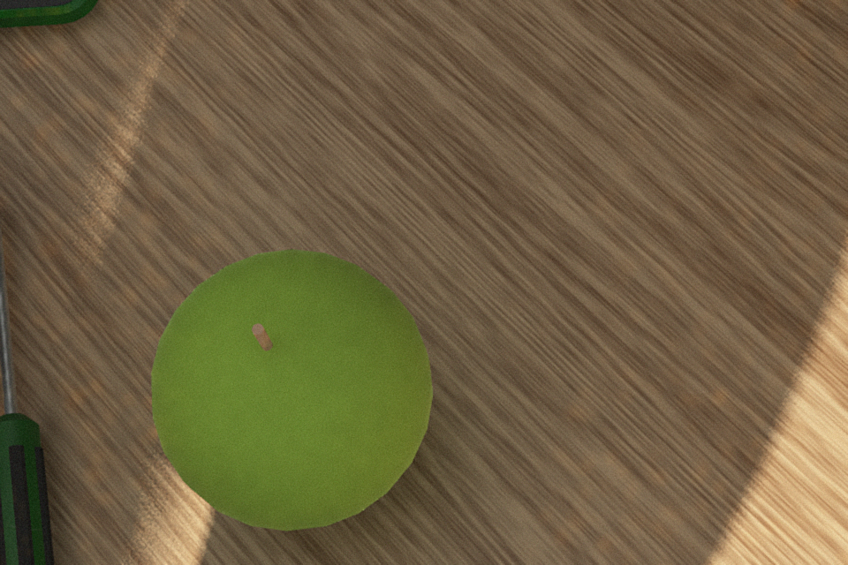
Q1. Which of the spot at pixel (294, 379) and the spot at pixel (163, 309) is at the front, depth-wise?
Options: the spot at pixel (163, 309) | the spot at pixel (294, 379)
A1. the spot at pixel (294, 379)

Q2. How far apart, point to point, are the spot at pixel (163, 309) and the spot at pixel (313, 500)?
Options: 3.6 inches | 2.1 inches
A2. 3.6 inches

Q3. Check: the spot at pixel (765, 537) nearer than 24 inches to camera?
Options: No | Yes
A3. Yes

